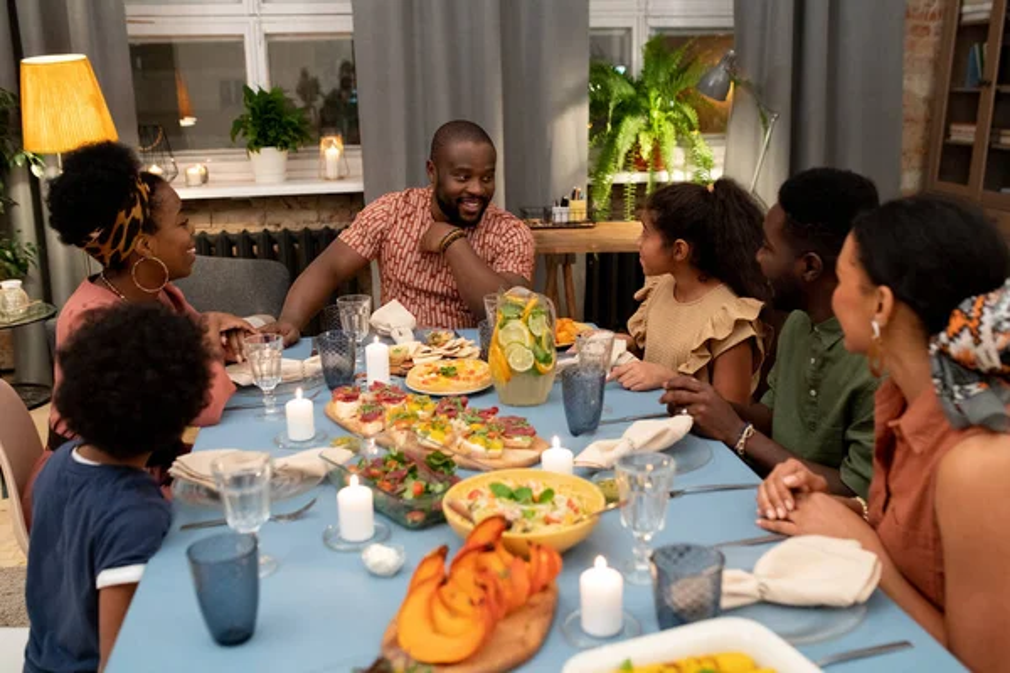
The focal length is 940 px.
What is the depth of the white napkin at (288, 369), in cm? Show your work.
Opposite edges: (227, 373), (321, 367)
Physical span ≈ 22.5 cm
Apparent span = √((321 - 227)² + (373 - 367)²) = 94 px
Depth = focal length · physical span / apparent span = 940 · 22.5 / 94 = 225.0 cm
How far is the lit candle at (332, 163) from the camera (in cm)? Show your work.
Opposite edges: (332, 146), (332, 180)
Physical span ≈ 15.3 cm
Apparent span = 180 - 146 = 34 px
Depth = focal length · physical span / apparent span = 940 · 15.3 / 34 = 423.0 cm
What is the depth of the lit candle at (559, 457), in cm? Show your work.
Opposite edges: (557, 435), (557, 472)
Physical span ≈ 6.2 cm
Apparent span = 472 - 435 = 37 px
Depth = focal length · physical span / apparent span = 940 · 6.2 / 37 = 157.5 cm
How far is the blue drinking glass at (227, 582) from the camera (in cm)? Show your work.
Opposite edges: (222, 532), (229, 646)
Physical span ≈ 13.6 cm
Apparent span = √((229 - 222)² + (646 - 532)²) = 114 px
Depth = focal length · physical span / apparent span = 940 · 13.6 / 114 = 112.1 cm
